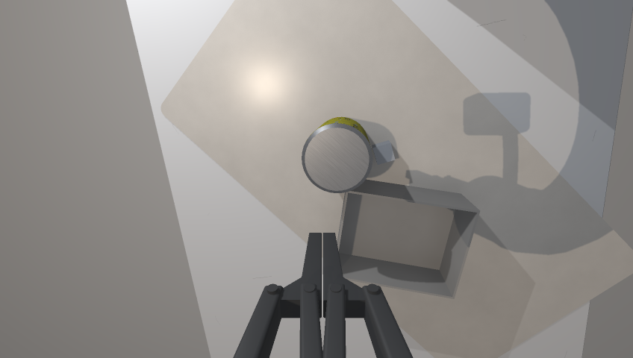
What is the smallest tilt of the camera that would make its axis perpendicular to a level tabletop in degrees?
Approx. 17 deg.
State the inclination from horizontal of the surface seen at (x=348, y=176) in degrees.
Approx. 0 deg.
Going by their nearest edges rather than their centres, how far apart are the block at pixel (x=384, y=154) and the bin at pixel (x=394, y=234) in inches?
Approx. 1 inch.
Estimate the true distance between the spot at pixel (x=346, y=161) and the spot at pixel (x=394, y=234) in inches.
Approx. 7 inches.
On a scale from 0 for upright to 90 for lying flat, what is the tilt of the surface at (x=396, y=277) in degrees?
Approx. 0 deg.
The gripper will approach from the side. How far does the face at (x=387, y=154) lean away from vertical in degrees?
Approx. 90 deg.
